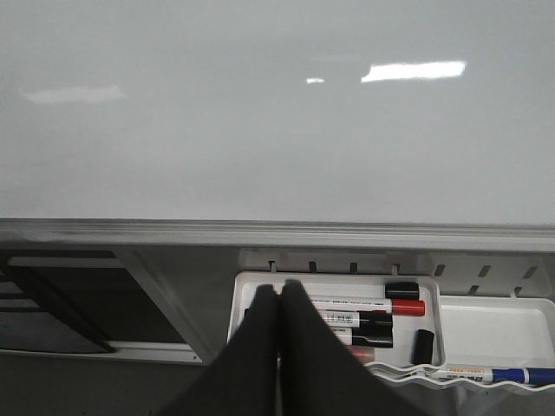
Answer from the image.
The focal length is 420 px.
Is a loose black cap visible? Return a boolean.
Answer:
True
how to center the jaws on the board located at (261, 113)? left or right, up or down, how much
(Unit: m) Use a full sentence. Write unknown for anything that's not in the picture.
Answer:
The in-plane displacement between the gripper axis and the board located at (261, 113) amounts to 0.011 meters left and 0.026 meters up.
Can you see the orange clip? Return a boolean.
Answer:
False
What side-to-side motion aligns the claw with the white marker tray located at (329, 277) (m)? Use a full sentence. Write unknown for anything that's not in the picture.
Answer:
The side-to-side move that centers the gripper on the white marker tray located at (329, 277) is 0.052 meters right.
Measure how far the blue marker located at (512, 375) sits above or below the gripper's centerline in the wrist view. (Unit: m) Use a full sentence. Write unknown for anything that's not in the picture.
Answer:
To line the gripper up with the blue marker located at (512, 375) in its own frame, it must move 0.220 meters down.
